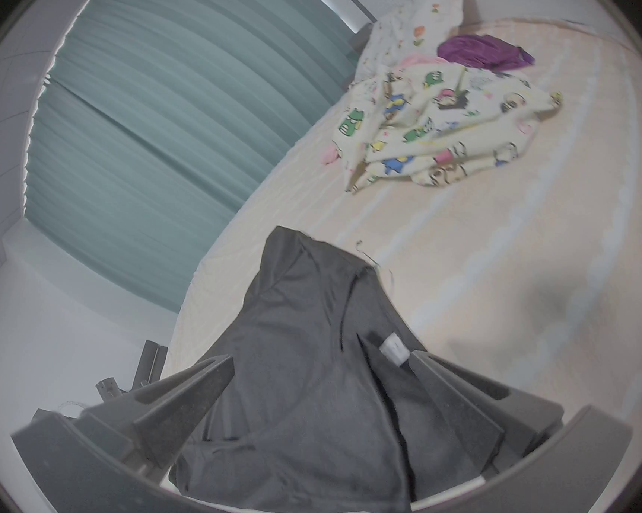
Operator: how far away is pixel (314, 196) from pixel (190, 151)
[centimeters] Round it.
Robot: Approximately 137 cm.
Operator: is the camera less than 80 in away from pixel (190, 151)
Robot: Yes.
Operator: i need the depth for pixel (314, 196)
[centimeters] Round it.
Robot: Approximately 40 cm.
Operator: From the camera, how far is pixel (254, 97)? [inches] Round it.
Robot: Approximately 42 in.
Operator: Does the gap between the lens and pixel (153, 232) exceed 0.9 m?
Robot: Yes.
